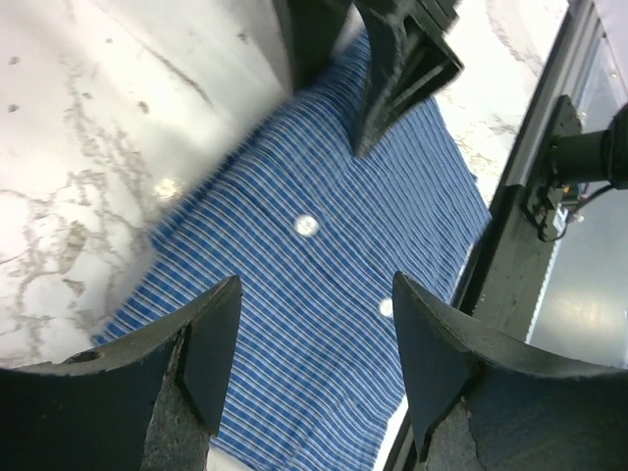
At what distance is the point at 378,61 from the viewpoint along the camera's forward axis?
0.209m

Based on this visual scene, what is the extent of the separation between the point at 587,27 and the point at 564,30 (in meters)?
0.071

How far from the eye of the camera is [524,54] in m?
0.478

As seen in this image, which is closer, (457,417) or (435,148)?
(457,417)

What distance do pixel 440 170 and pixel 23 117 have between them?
0.288 metres

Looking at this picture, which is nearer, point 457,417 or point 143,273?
point 457,417

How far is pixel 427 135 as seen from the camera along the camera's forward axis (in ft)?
1.051

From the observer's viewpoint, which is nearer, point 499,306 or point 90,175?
point 90,175

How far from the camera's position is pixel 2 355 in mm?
181

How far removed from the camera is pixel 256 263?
0.229m

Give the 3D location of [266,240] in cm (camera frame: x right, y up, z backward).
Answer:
(-3.2, -0.2, -23.0)

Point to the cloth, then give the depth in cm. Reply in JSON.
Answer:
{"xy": [294, 325], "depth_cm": 25.0}

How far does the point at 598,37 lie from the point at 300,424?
0.734 meters

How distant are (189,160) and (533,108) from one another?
45.5cm

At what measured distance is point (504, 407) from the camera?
0.060m

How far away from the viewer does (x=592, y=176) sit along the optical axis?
1.514ft

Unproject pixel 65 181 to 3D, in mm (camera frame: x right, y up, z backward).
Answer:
(-131, 29, -196)

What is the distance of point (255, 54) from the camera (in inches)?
10.19
